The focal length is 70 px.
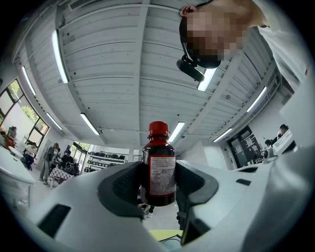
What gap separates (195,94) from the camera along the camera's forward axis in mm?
1697

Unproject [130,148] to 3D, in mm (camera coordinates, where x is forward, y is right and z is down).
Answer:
(3563, -1368, 1189)

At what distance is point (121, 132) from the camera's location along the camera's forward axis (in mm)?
2858

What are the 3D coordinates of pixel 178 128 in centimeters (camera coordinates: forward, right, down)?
(219.6, 64.9, 10.9)

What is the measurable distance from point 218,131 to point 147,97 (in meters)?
3.846

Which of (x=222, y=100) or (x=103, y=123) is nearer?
(x=222, y=100)

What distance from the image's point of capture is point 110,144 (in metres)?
3.478

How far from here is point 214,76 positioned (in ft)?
4.214

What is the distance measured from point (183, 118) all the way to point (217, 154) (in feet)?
10.059

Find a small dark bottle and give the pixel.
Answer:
(159,172)

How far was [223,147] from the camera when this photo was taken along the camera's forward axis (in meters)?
3.566

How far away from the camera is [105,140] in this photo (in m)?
3.230

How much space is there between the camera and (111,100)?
68.94 inches

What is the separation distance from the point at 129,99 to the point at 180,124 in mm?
1527

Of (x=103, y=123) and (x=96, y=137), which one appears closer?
(x=103, y=123)

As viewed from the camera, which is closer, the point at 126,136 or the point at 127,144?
the point at 126,136

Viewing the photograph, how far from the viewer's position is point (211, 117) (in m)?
2.353

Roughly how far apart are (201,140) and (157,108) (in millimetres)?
3057
